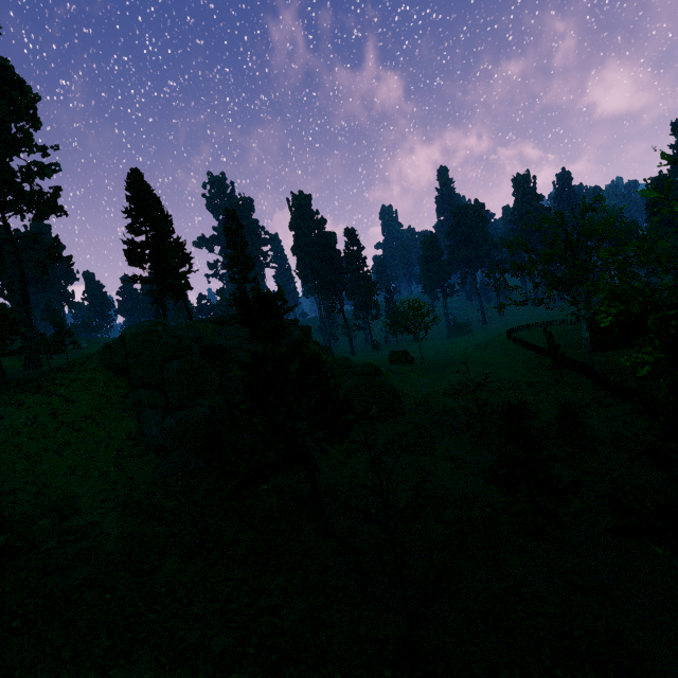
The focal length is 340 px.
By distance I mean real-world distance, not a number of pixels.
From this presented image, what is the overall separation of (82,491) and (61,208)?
119ft

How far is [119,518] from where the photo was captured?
1680cm

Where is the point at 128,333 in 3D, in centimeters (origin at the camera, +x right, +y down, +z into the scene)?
(-1573, -44, 2536)

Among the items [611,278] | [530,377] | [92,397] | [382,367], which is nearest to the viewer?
[92,397]

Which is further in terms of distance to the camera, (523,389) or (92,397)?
(523,389)

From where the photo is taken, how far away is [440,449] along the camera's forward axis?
77.3 feet

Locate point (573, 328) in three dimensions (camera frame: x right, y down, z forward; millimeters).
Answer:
(44992, -1930, 65000)

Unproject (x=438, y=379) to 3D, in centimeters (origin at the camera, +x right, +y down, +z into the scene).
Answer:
(1252, 515, 4284)

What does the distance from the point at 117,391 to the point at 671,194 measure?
10870 centimetres

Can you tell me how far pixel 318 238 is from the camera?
7962cm

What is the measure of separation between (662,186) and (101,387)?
108910 millimetres

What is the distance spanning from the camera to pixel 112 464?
70.6 ft

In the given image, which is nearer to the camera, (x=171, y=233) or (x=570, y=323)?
(x=171, y=233)

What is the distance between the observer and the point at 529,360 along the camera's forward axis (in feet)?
143

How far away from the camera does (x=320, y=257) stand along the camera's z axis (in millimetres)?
78562

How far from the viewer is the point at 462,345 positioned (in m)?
71.8

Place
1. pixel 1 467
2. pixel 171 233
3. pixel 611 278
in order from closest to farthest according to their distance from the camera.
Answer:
pixel 1 467 < pixel 611 278 < pixel 171 233

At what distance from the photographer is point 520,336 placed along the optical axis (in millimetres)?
61562

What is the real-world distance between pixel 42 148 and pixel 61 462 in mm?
38725

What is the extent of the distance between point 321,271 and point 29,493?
65.6 metres

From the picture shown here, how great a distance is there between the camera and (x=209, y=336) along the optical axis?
3606 cm

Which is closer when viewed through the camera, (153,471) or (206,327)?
(153,471)

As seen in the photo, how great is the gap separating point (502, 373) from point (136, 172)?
4488 cm
